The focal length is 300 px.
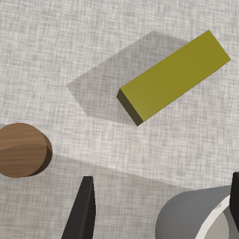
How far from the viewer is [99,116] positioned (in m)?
0.219

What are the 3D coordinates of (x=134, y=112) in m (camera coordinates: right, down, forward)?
(0.010, -0.005, 0.204)

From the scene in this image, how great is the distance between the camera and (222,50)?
0.689 ft

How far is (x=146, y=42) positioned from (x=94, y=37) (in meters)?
0.039

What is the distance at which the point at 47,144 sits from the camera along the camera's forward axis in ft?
0.605

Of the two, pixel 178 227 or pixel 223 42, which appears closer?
pixel 178 227

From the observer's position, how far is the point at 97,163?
0.702ft

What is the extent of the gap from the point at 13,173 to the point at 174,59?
4.89 inches

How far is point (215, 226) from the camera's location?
0.694ft

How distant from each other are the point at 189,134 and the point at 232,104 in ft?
0.140

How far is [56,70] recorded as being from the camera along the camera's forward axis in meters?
0.221

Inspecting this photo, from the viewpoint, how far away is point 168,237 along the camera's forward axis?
0.156m

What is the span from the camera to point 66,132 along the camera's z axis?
0.706 feet

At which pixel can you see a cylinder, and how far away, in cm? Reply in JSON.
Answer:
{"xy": [20, 150], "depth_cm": 17.9}

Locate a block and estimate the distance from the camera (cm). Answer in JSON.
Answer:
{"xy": [172, 77], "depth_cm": 20.3}

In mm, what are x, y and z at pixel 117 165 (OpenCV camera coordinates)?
(-1, 32, 215)

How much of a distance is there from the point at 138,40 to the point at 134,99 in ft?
0.192
